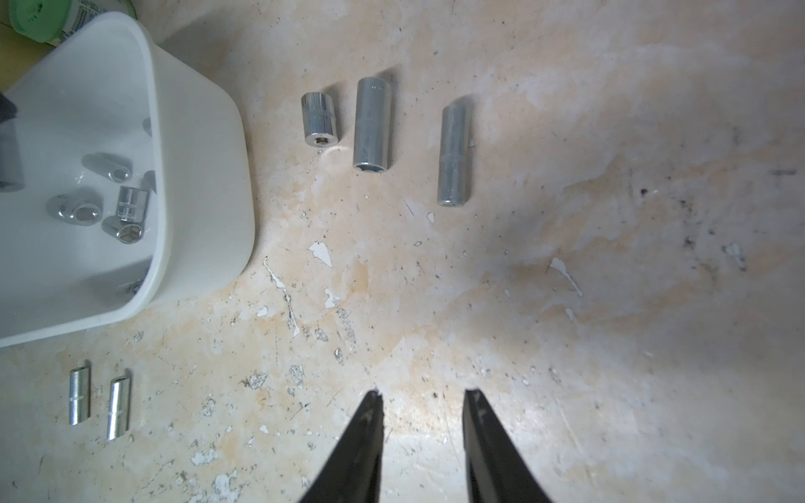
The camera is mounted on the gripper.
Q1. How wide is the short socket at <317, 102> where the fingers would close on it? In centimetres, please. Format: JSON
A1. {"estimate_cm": 1.9}

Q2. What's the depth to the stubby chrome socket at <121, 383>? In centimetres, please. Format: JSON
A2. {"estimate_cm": 24.7}

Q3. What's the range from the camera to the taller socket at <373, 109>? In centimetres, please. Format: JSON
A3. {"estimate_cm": 15.7}

